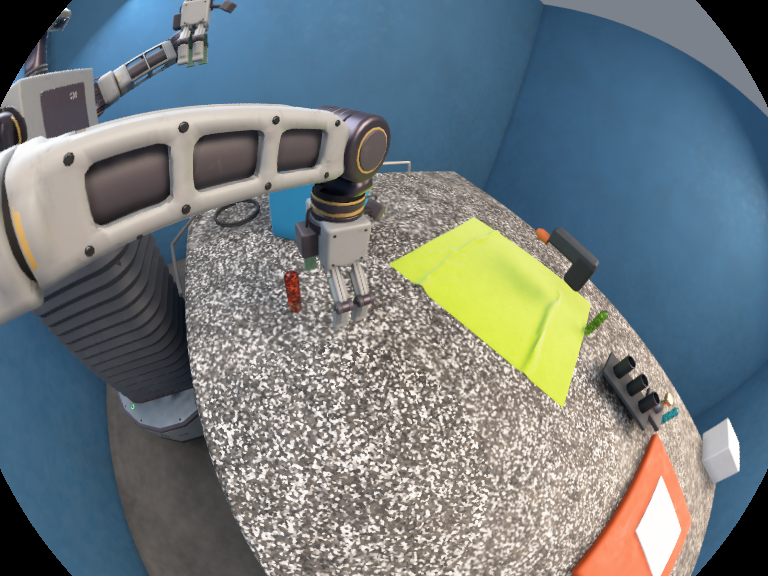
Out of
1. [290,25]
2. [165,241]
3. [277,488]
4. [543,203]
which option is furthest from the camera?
[543,203]

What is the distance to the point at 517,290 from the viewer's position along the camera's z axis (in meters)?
0.570

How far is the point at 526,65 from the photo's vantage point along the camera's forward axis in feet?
5.248

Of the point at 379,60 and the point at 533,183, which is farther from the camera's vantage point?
the point at 533,183

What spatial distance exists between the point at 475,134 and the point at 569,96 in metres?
1.071

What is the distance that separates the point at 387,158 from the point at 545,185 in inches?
63.12

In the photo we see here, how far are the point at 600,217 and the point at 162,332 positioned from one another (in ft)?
9.593

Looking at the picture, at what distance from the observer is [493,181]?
2.589 m

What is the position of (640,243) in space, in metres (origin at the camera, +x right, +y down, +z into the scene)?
(2.199, -0.381, 1.379)

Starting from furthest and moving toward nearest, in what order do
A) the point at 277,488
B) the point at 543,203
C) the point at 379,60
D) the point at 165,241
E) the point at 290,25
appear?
the point at 543,203 → the point at 165,241 → the point at 379,60 → the point at 290,25 → the point at 277,488

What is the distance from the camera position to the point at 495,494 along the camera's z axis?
0.259m

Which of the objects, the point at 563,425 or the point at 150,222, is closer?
the point at 150,222

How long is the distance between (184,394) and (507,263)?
117.0cm

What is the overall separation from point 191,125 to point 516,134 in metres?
2.946

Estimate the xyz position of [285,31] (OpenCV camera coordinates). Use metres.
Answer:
(-0.533, -1.387, 0.806)

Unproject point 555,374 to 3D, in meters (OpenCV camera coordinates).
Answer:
(0.346, 0.175, 0.416)

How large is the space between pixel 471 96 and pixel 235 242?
225.0 cm

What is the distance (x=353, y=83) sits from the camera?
49.35 inches

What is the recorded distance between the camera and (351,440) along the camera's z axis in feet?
0.980

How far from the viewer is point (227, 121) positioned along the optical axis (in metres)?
0.097

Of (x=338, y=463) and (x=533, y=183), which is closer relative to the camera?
(x=338, y=463)

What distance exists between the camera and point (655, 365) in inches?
18.45

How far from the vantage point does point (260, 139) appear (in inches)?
5.01
